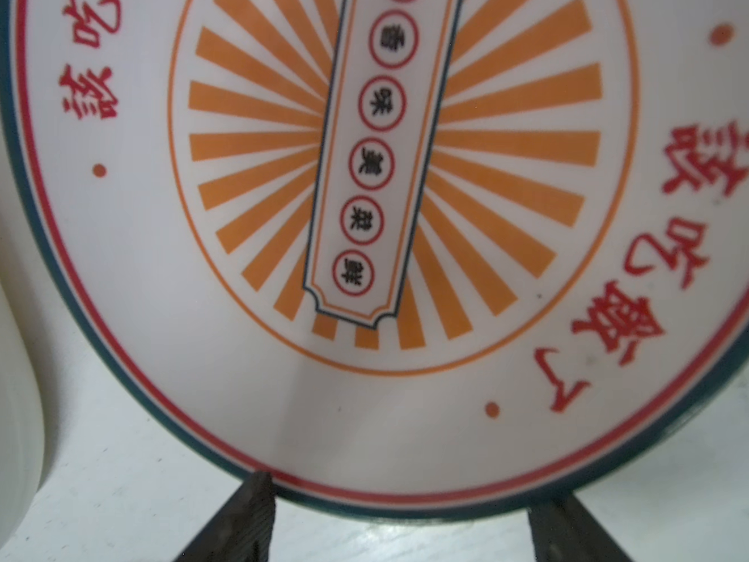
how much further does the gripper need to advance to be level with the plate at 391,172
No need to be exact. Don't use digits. three centimetres
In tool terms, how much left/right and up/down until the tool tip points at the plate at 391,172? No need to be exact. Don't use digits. left zero centimetres; up seven centimetres
